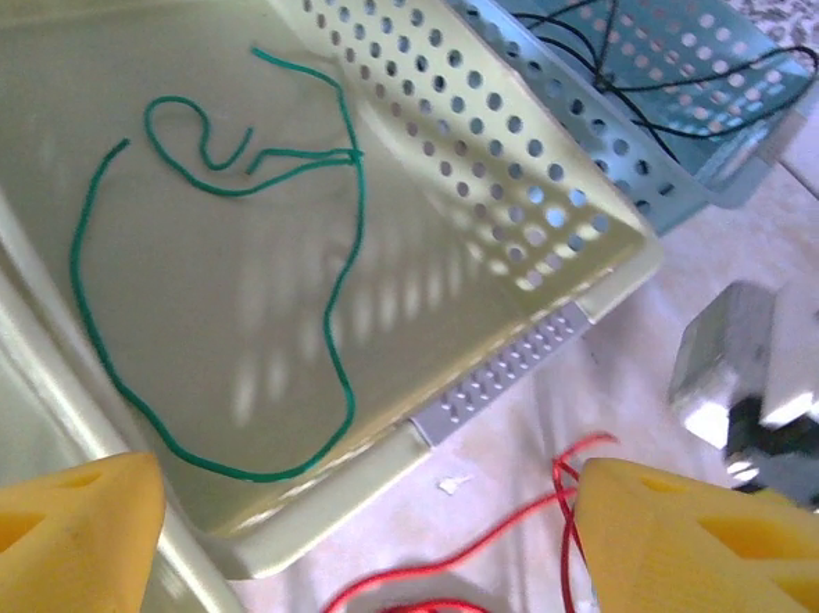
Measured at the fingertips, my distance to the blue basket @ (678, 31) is 43.7 cm.
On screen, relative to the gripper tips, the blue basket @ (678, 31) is higher.
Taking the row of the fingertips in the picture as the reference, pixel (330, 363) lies above it.
